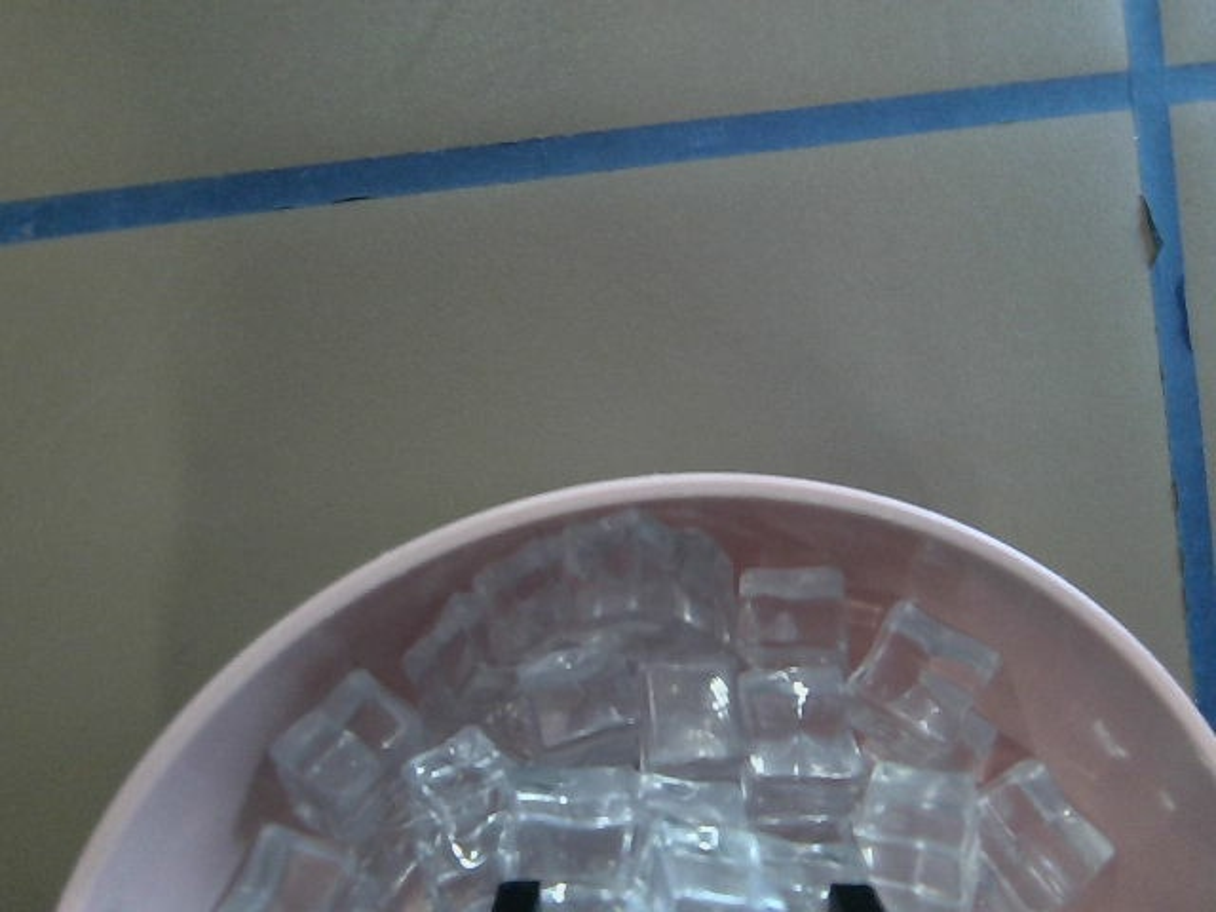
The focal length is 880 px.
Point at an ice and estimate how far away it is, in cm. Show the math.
Pixel: (791, 608)
Opposite edges: (740, 617), (846, 617)
Size in the image = 846 - 740 = 106 px
True size ≈ 2.3 cm
Depth = focal length · true size / size in the image = 880 · 2.3 / 106 = 19.1 cm
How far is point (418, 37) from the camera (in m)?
0.22
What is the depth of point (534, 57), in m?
0.22
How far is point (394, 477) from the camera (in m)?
0.22
